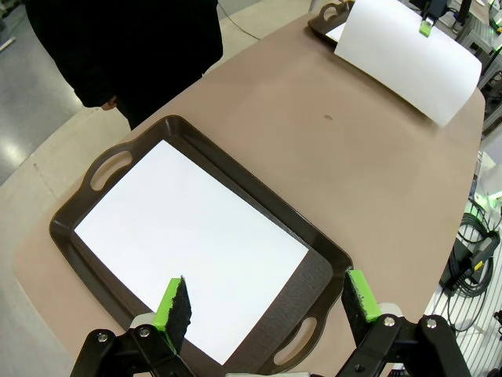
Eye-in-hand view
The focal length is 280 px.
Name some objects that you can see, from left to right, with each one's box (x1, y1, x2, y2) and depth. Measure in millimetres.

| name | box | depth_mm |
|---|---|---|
| dark brown tray | [49, 115, 351, 377] | 398 |
| dark brown tray | [307, 0, 355, 46] | 650 |

